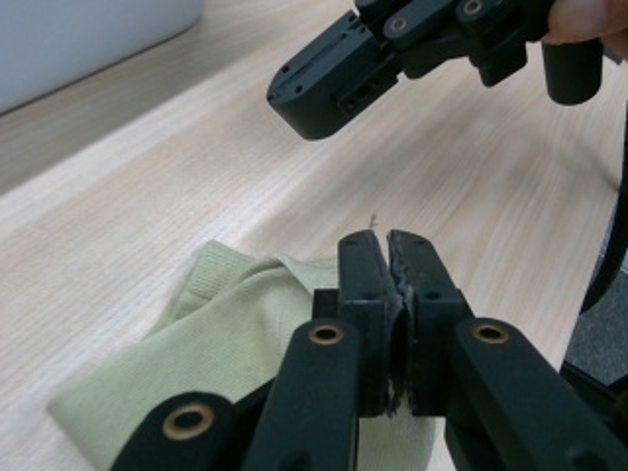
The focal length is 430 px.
Give the range difference of the point at column 623, row 367 relative to the cloth at column 226, row 362. Tell me briefly.
The point at column 623, row 367 is farther by 852 mm.

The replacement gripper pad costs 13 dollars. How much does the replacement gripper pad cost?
It costs 13 dollars.

How far is the point at column 623, row 367 from the cloth at column 226, row 362? Tell me briefly.
Approximately 1196 mm.

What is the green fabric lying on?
A light wooden table

Which is the more faraway one, the point at column 411, row 132 or the point at column 283, row 81? Tell me briefly.
Looks like the point at column 411, row 132.

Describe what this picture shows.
Black gripper jaws are held over a folded light green cloth on a pale wood-grain table, with another black gripper, part of a hand and a whitish object also in view.

Which would the camera see as farther away: the point at column 38, row 220 or the point at column 334, row 154? Tell me briefly.
Looks like the point at column 334, row 154.

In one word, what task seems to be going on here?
Folding

